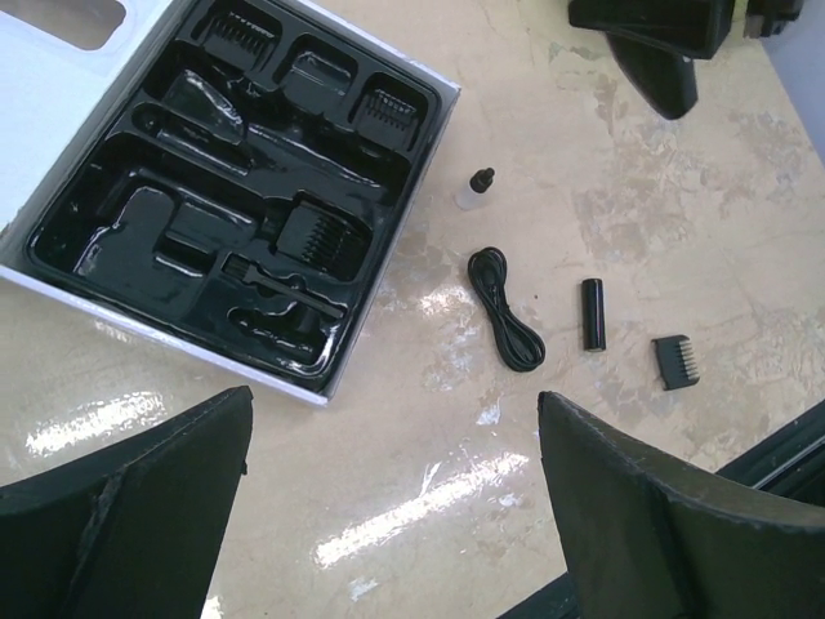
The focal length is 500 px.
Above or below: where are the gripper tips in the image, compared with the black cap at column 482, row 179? Below
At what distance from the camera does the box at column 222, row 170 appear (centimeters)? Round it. 35 cm
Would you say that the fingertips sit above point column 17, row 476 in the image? Yes
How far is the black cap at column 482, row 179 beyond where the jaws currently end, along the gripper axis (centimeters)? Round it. 27 cm
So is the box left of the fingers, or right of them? Left
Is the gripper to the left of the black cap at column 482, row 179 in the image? Yes
